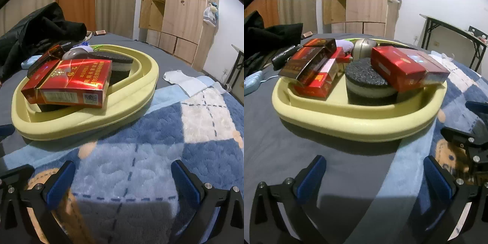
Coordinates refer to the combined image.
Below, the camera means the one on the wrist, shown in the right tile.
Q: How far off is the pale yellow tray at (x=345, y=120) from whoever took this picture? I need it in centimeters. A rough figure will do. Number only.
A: 9
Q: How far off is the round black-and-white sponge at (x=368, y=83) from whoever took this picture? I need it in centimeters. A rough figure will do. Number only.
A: 10
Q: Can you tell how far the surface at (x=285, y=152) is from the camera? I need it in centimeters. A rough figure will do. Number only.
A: 11
